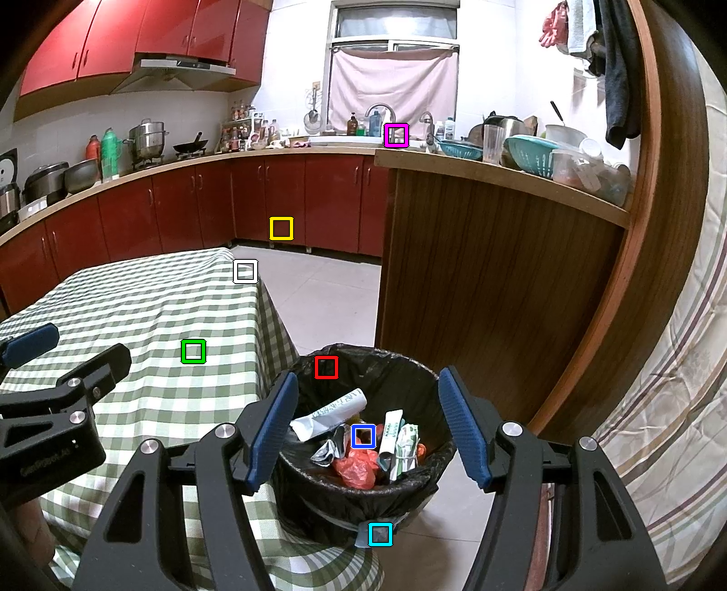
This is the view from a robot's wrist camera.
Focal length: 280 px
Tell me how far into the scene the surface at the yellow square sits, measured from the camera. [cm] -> 189.6 centimeters
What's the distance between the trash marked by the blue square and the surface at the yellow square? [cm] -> 184.1 centimeters
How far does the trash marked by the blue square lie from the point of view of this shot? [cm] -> 31.9 centimeters
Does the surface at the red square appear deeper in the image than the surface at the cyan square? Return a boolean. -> True
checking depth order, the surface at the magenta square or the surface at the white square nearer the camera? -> The surface at the white square
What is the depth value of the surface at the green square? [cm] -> 25.4 centimeters
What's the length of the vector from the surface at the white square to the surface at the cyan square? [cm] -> 42.4 centimeters
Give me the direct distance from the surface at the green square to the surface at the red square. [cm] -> 17.7 centimeters
